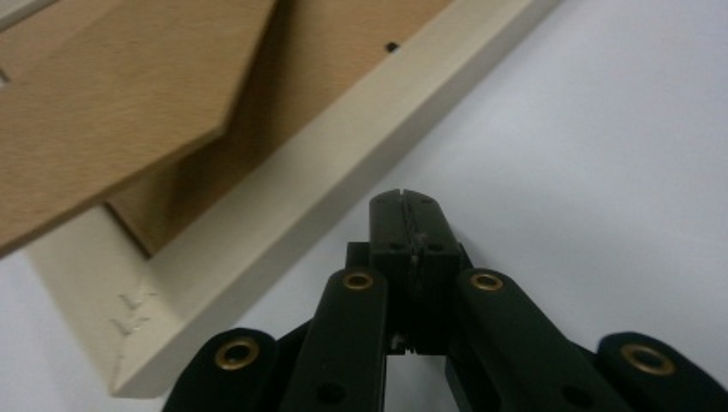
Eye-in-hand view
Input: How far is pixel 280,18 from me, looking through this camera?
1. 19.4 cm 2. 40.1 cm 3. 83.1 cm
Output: 1. 19.4 cm
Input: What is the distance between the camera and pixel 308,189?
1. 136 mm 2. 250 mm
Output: 1. 136 mm
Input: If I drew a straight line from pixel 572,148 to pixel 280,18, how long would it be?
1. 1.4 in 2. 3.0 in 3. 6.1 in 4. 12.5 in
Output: 3. 6.1 in
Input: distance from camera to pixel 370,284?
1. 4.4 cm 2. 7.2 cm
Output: 2. 7.2 cm
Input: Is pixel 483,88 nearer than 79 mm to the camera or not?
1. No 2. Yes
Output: 1. No
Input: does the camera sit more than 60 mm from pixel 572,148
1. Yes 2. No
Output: 1. Yes
